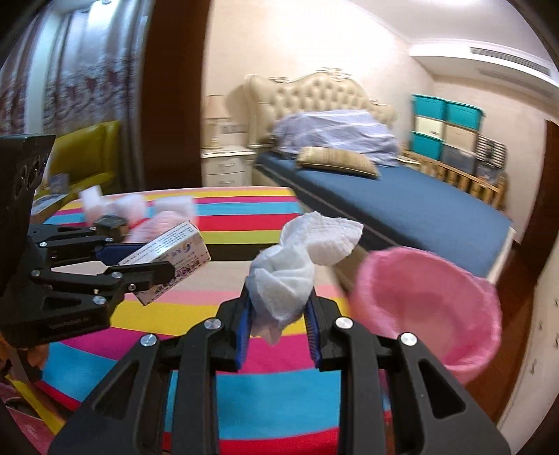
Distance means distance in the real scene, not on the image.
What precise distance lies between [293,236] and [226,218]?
0.322 m

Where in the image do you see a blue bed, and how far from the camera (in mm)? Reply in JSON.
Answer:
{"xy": [401, 207], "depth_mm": 915}

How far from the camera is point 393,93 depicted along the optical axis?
2.352m

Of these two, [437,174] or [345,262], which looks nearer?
[345,262]

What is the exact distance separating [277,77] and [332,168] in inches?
48.54

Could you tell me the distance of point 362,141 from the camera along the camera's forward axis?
68.04 inches

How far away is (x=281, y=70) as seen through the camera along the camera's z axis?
1762mm

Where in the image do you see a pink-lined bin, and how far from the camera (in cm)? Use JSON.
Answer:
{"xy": [429, 301], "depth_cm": 31.6}

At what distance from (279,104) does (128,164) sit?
150.7 centimetres

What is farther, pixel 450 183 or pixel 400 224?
pixel 450 183

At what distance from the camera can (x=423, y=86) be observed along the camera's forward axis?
249.3 cm

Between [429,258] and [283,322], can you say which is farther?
[429,258]

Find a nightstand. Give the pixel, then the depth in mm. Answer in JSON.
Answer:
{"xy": [227, 168], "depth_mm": 1702}

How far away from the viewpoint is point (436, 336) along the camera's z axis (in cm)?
28.8

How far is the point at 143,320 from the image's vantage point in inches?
7.88

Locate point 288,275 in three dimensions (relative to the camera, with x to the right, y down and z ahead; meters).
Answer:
(0.005, 0.022, 0.106)

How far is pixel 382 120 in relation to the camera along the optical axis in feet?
7.724

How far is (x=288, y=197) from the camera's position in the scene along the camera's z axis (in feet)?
1.785

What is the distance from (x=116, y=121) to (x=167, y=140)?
3.786ft

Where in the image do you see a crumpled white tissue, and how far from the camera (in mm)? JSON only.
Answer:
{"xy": [297, 266], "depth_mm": 109}

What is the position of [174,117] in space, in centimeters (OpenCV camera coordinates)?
(-41.3, -44.7, 69.7)
